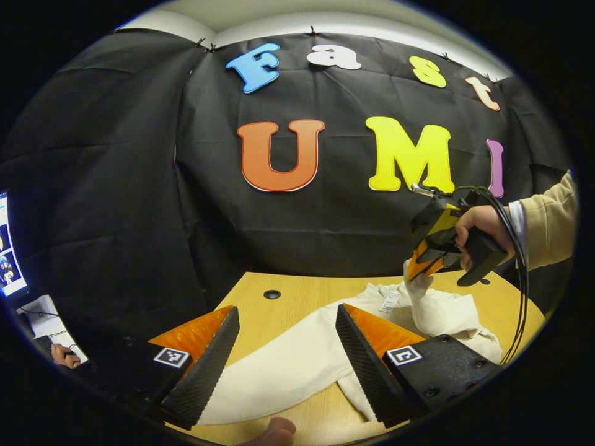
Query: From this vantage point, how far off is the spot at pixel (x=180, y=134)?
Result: It's 24.5 inches away.
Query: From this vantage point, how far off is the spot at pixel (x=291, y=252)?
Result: It's 27.0 inches away.
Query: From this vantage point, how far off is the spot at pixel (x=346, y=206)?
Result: It's 25.0 inches away.
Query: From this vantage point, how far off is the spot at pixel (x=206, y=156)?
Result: It's 25.2 inches away.
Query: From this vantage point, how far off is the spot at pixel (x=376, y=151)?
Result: It's 23.1 inches away.
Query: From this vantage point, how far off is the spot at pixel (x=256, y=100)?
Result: It's 24.2 inches away.
